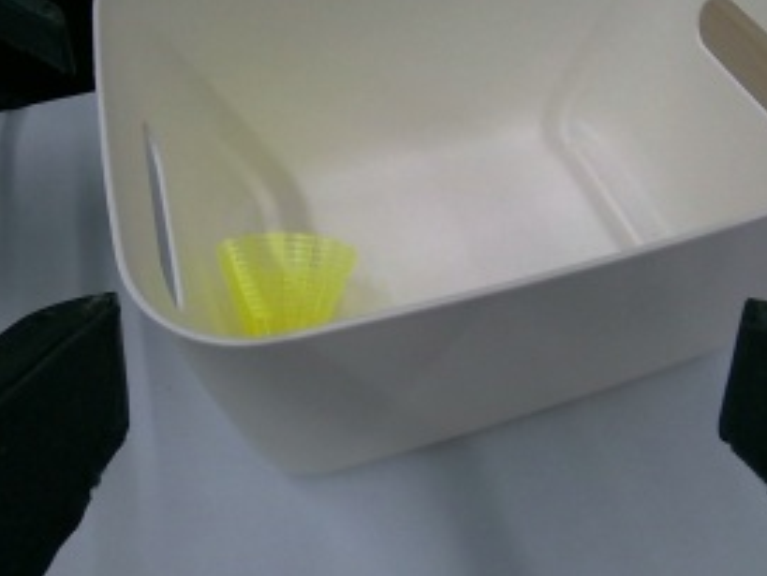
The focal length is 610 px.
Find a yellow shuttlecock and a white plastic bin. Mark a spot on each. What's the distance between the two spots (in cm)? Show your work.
Yellow shuttlecock: pixel (285, 268), depth ≈ 28.0 cm
White plastic bin: pixel (597, 119), depth ≈ 35.7 cm
Difference in the image plane ≈ 19.3 cm
Depth difference = 35.7 − 28.0 = 7.7 cm
Distance = √(difference in the image plane² + depth difference²) = √(19.3² + 7.7²) = 20.8 cm
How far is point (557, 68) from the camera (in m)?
0.348
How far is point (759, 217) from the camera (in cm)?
15.6
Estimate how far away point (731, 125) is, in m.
0.274
